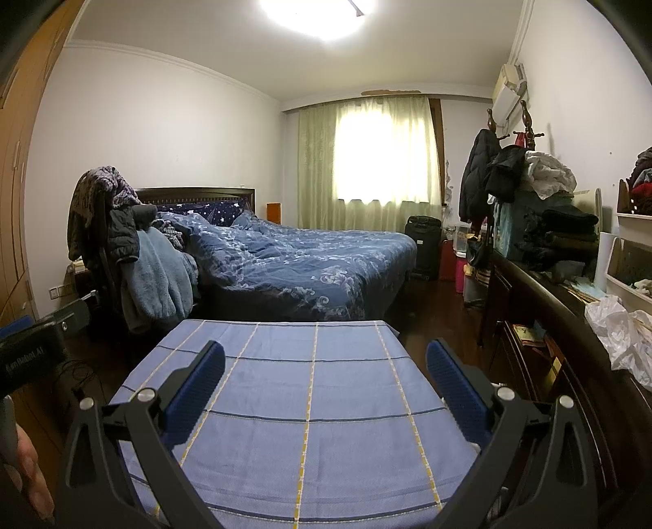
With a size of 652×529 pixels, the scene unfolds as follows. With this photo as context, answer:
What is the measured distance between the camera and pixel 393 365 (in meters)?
0.473

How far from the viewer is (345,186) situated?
3.407 m

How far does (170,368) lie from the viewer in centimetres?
41.3

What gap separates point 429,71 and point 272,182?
8.977 ft

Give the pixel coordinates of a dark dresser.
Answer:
(562, 334)

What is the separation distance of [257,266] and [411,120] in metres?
3.032

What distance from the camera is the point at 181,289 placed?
0.832 metres

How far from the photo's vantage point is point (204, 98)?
2.157 metres

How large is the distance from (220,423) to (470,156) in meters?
2.048

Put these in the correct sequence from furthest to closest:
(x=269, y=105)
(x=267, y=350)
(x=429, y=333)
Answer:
(x=269, y=105)
(x=429, y=333)
(x=267, y=350)

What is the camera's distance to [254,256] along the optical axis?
1116mm

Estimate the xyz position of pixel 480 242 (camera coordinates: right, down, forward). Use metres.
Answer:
(1.206, -0.220, 1.700)

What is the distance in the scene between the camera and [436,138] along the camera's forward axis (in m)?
2.754

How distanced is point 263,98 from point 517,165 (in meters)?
3.565

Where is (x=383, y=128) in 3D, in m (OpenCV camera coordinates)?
(0.773, -1.950, 2.977)

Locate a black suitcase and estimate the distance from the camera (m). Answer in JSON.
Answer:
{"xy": [424, 240], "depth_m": 2.788}

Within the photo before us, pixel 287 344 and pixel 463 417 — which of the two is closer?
pixel 463 417

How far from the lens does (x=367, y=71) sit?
94.27 inches

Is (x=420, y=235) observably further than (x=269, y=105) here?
No
